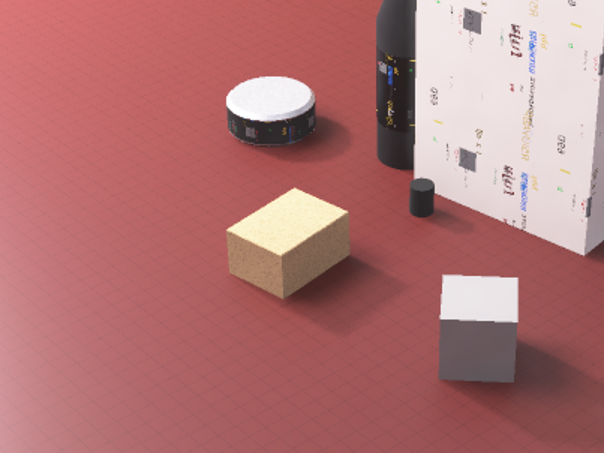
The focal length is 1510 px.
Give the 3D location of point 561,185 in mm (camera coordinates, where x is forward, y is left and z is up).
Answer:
(1253, -216, 35)

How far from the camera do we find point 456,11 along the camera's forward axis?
49.22 inches

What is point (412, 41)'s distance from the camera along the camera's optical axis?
4.347 ft

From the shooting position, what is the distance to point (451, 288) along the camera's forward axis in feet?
3.738

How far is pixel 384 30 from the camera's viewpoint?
1332 mm

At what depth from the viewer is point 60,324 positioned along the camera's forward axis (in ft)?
3.983

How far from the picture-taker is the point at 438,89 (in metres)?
1.302

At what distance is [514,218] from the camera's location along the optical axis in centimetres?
130.6

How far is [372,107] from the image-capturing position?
1.500 m

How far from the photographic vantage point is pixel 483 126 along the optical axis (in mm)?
1285
